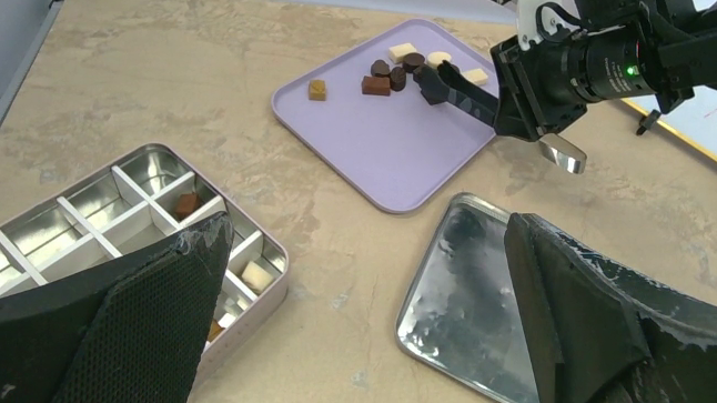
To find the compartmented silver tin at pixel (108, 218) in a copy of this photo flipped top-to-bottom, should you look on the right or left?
left

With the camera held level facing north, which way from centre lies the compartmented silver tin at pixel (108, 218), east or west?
west

